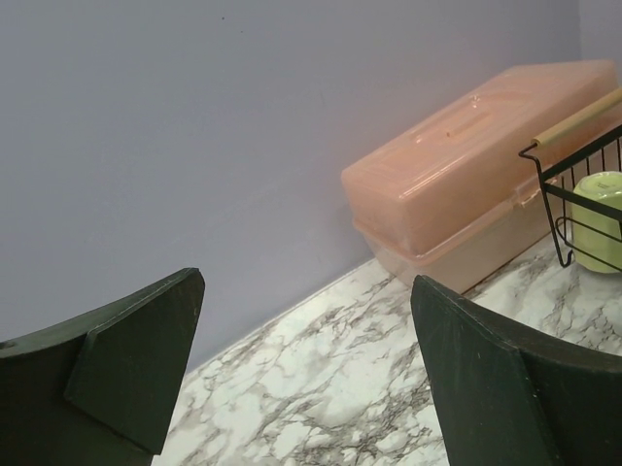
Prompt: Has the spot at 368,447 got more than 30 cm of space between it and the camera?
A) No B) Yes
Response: B

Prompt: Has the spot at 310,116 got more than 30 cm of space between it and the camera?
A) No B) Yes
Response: B

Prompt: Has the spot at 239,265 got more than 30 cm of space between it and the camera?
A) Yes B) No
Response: A

